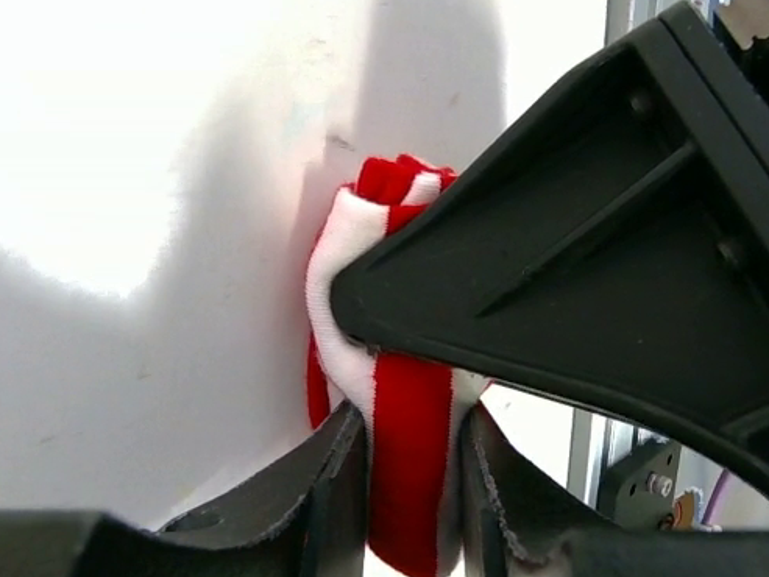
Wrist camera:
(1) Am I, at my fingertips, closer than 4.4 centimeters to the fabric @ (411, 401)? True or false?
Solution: true
